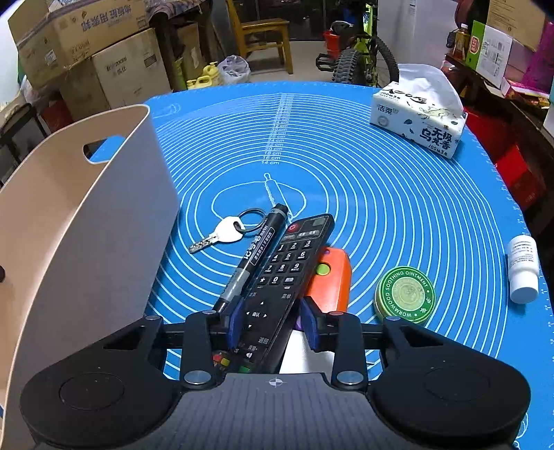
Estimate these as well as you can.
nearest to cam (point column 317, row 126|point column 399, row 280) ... point column 399, row 280
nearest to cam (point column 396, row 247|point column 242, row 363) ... point column 242, row 363
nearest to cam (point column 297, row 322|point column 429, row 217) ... point column 297, row 322
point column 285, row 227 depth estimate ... 24.0 cm
